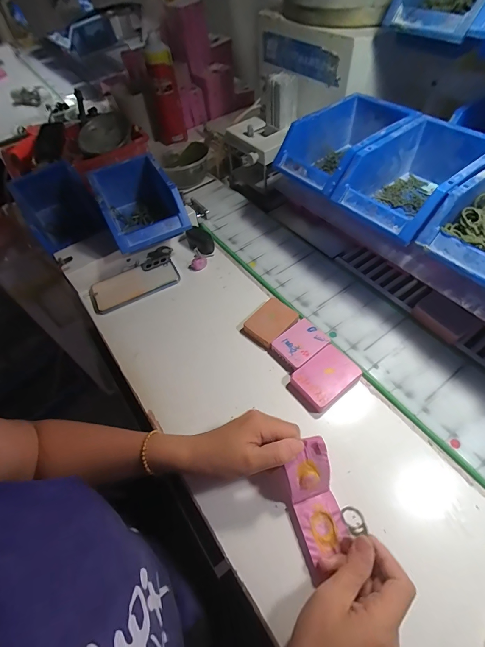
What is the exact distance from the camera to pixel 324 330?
0.464 metres

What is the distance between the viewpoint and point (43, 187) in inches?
26.02

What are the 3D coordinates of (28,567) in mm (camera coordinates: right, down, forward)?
(-134, 152, 198)

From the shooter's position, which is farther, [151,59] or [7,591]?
[151,59]

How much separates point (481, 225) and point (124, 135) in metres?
0.753

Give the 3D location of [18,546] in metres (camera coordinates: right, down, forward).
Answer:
(-0.143, 0.142, 0.202)

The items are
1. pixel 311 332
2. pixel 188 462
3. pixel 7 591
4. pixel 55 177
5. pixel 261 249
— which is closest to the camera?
pixel 7 591

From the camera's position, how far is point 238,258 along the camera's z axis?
57.1 cm

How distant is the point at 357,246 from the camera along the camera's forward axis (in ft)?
1.811

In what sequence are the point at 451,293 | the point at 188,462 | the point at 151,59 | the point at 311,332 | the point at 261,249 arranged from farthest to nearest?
the point at 151,59 > the point at 261,249 > the point at 311,332 > the point at 451,293 > the point at 188,462

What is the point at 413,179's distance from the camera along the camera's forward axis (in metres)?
0.478

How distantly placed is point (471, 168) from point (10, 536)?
1.776 feet

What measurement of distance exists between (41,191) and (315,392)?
68.2 cm

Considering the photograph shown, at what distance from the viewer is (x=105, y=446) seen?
347mm

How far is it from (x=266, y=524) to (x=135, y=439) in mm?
169

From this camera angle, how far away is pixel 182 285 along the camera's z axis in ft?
1.779

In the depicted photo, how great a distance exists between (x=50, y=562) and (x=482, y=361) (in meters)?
0.508

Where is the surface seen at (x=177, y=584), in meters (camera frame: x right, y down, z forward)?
(-0.073, 0.295, 0.358)

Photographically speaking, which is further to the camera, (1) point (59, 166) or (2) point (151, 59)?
(2) point (151, 59)

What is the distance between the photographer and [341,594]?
10.32 inches

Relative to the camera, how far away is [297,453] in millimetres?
316

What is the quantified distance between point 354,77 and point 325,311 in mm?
382

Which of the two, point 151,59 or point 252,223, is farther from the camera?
point 151,59
